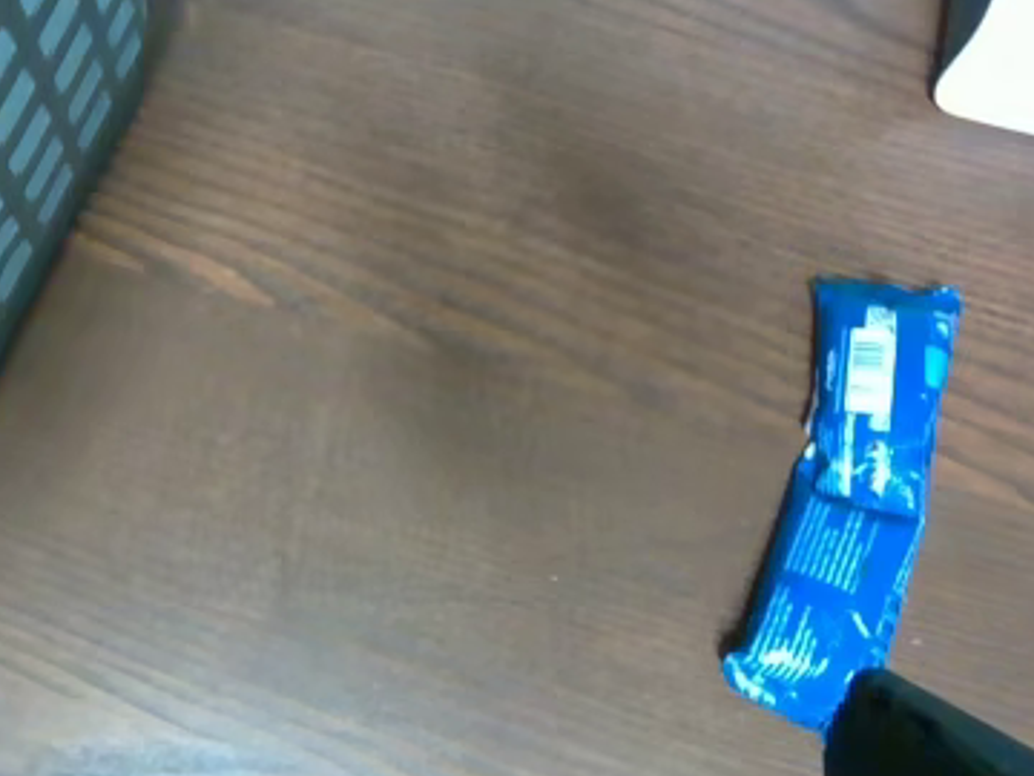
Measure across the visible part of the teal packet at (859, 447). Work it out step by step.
Real span ≈ 18.8 cm
Endpoints: (793, 721), (898, 288)
Apparent span = √((898 - 793)² + (721 - 288)²) = 446 px
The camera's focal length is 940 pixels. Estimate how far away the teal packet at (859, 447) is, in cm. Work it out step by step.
Distance from the camera = focal length × real span / apparent span = 940 × 18.8 / 446 = 39.6 cm
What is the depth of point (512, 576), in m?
0.392
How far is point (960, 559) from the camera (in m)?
0.394
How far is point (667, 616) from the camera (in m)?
0.387
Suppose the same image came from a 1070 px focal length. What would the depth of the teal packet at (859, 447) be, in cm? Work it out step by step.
Distance from the camera = focal length × real span / apparent span = 1070 × 18.8 / 446 = 45.1 cm
